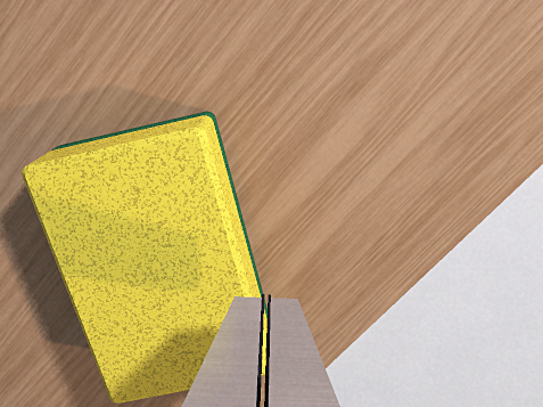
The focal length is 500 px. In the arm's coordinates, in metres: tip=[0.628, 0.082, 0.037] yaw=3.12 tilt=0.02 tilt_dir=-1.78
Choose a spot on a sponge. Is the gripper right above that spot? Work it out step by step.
Sponge: pixel (147, 247)
Going straight down, the gripper lands at: (267, 244)
Gap right in the picture: about -0.037 m
Gap up in the picture: about 0.010 m
Picture right, in the arm's axes = (cos(yaw), sin(yaw)) = (cos(3.12), sin(3.12)) = (-1.000, 0.022)
Picture up, in the arm's axes = (-sin(yaw), cos(yaw)) = (-0.022, -1.000)
Move = gap right * picture right + gap up * picture up = -0.037 * (-1.000, 0.022) + 0.010 * (-0.022, -1.000) = (0.037, -0.011) m
Target = tip + move = (0.628, 0.082) + (0.037, -0.011) = (0.665, 0.071) m
Length of the move = sqrt(0.037^2 + (-0.011)^2) = 0.039 m
Lined up (within 0.02 m)? 0.039 >= 0.02, so no
